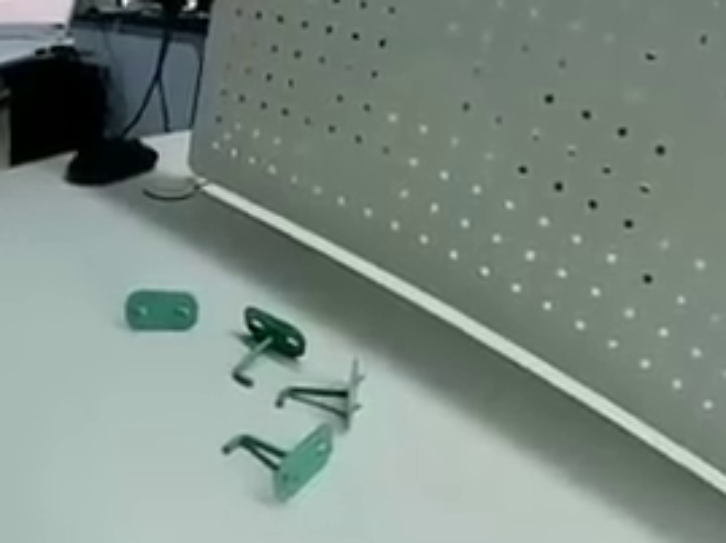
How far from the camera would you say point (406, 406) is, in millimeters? 322mm.
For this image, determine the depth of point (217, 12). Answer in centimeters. Roughly 48.2cm from the viewpoint.
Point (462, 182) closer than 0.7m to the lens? yes
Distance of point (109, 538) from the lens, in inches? The camera is 7.9in from point (109, 538).
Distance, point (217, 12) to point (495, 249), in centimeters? roughly 33.4cm
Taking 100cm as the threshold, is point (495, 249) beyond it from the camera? no
